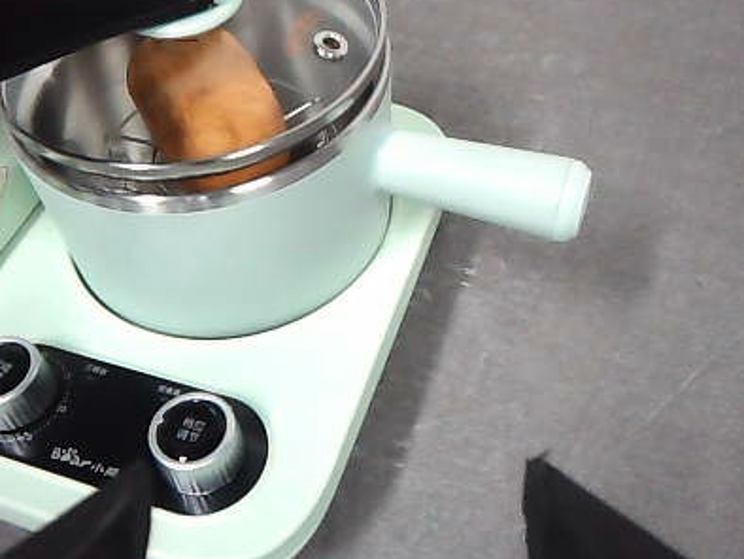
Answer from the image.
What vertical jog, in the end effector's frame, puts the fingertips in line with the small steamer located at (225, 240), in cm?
down 2.7 centimetres
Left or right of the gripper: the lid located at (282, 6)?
left
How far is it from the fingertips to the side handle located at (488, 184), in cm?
approximately 22.1 centimetres
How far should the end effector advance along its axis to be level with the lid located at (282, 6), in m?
approximately 0.281 metres
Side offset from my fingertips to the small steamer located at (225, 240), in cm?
left 4.0 centimetres
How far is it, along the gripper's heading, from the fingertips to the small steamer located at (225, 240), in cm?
approximately 19.7 centimetres
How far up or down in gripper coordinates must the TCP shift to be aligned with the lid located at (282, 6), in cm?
up 5.1 centimetres
